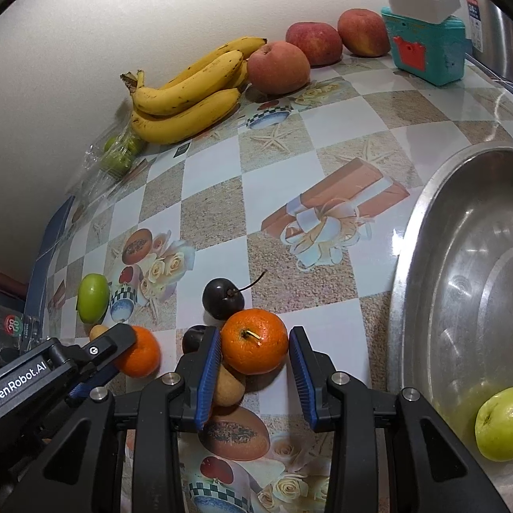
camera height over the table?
0.137 meters
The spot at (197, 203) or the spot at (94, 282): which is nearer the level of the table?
the spot at (197, 203)
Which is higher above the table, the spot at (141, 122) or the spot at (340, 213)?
the spot at (141, 122)
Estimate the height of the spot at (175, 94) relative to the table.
0.055 meters
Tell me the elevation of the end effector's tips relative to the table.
0.016 meters
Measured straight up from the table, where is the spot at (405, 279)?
0.032 meters
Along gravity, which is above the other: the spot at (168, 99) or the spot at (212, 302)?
the spot at (168, 99)
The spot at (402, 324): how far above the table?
0.032 meters
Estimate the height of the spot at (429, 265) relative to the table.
0.016 meters
